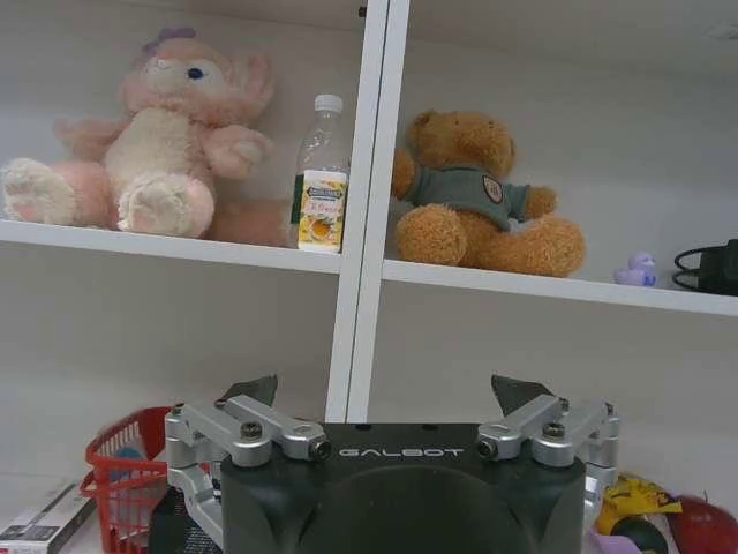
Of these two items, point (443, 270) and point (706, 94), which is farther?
point (706, 94)

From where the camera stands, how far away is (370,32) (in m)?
0.406

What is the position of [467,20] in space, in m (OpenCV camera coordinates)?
(0.132, -0.336, 0.579)

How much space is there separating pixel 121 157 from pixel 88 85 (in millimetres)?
213

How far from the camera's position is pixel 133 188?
0.414 metres

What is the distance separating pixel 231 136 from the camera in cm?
50.2

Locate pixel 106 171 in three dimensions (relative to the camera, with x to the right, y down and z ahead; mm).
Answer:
(-284, -120, 491)

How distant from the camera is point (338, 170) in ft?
1.609

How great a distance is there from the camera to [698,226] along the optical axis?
2.207 ft

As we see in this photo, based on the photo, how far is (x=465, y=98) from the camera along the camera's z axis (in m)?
0.644

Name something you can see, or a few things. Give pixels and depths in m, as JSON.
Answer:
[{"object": "small bottle", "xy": [323, 177], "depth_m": 0.437}, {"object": "brown teddy bear", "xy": [479, 193], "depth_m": 0.529}]

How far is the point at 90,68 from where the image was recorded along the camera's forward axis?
24.15 inches

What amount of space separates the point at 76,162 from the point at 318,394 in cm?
41.1

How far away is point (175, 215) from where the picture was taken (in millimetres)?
414

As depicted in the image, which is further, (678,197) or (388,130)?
(678,197)

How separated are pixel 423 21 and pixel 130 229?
0.453 meters

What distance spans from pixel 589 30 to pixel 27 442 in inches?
36.97

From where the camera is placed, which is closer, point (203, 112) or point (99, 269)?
point (203, 112)
